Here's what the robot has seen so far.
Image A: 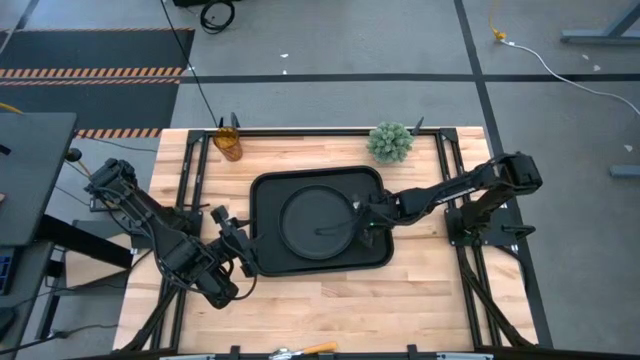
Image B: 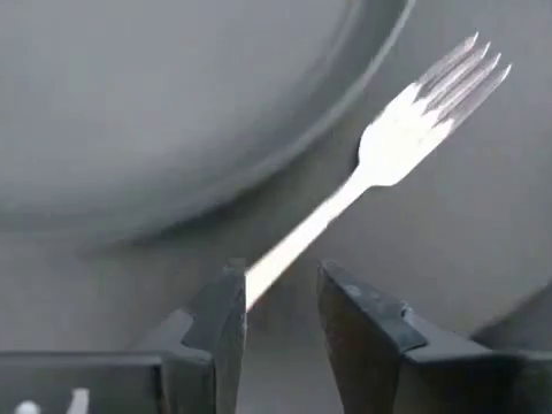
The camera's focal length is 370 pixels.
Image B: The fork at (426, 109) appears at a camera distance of 0.152 m.
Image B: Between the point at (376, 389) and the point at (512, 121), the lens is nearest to the point at (376, 389).
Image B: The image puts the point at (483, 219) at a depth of 0.155 m.
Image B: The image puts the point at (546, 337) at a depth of 0.148 m.
